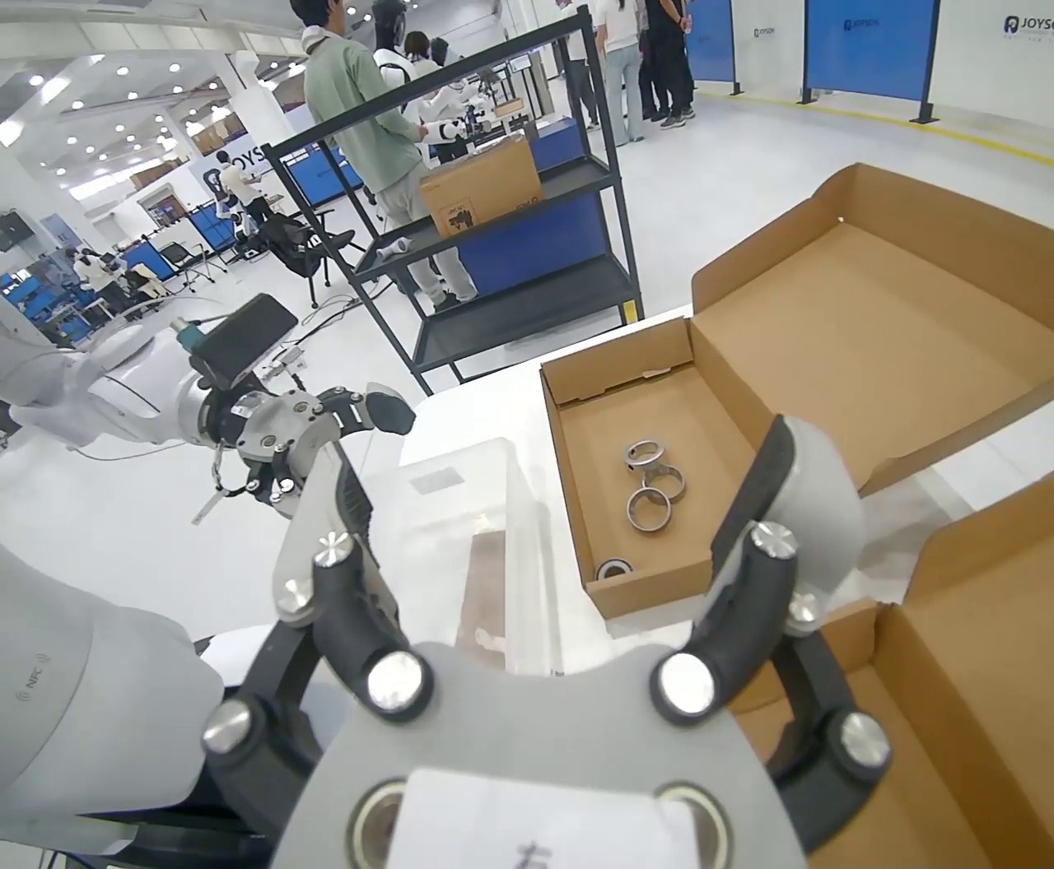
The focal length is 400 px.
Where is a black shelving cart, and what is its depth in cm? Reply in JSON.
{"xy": [594, 285], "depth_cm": 143.4}
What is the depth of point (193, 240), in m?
4.737
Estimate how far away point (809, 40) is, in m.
3.246
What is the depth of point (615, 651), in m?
0.340
